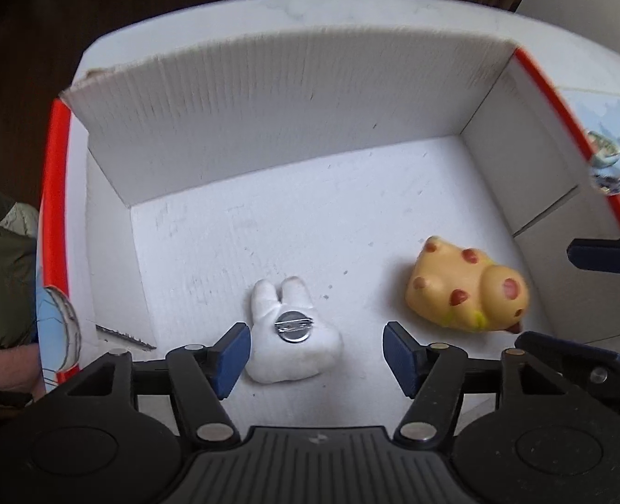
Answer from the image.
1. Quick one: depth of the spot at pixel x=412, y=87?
About 0.201 meters.
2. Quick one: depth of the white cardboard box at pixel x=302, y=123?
About 0.205 meters.
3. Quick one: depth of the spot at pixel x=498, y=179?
About 0.241 meters.
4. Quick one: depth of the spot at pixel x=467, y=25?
About 0.363 meters.
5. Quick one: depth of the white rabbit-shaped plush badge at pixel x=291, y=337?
About 0.171 meters.
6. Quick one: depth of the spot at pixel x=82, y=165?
About 0.128 meters.
